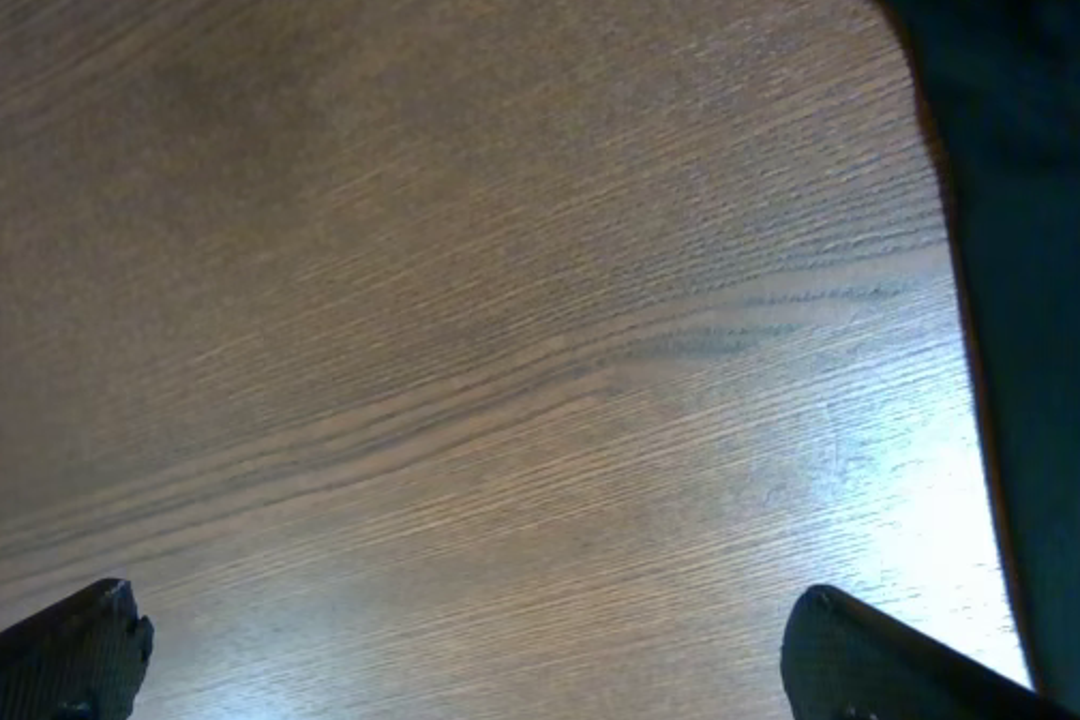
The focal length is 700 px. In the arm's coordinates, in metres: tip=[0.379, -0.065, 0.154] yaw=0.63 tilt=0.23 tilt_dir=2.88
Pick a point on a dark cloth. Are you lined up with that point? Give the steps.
Dark cloth: at (1029, 48)
Going straight down, the gripper lands at: (531, 350)
Error right in the picture ~ 0.139 m
Error up in the picture ~ 0.098 m
Picture right, in the arm's axes = (cos(yaw), sin(yaw)) = (cos(0.63), sin(0.63)) = (0.808, 0.589)
Picture up, in the arm's axes = (-sin(yaw), cos(yaw)) = (-0.589, 0.808)
Move = error right * picture right + error up * picture up = 0.139 * (0.808, 0.589) + 0.098 * (-0.589, 0.808) = (0.055, 0.161) m
Target = tip + move = (0.379, -0.065) + (0.055, 0.161) = (0.434, 0.096) m
Distance to move = sqrt(0.055**2 + 0.161**2) = 0.170 m
Lined up (within 0.02 m)? 0.170 >= 0.02, so no
